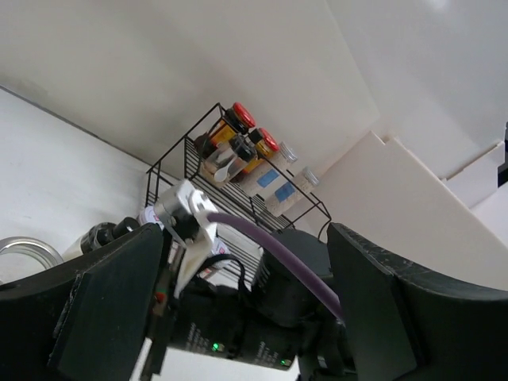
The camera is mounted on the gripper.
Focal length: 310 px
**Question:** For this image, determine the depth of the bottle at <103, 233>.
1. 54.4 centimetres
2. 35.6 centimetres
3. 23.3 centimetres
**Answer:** 2

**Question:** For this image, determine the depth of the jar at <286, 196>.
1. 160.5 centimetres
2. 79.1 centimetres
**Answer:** 2

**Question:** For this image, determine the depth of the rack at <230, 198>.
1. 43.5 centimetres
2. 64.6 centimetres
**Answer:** 2

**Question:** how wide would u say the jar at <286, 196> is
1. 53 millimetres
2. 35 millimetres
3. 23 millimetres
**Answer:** 1

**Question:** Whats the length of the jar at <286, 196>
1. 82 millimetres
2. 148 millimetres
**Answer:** 2

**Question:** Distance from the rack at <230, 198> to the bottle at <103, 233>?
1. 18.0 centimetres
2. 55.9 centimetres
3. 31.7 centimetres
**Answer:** 3

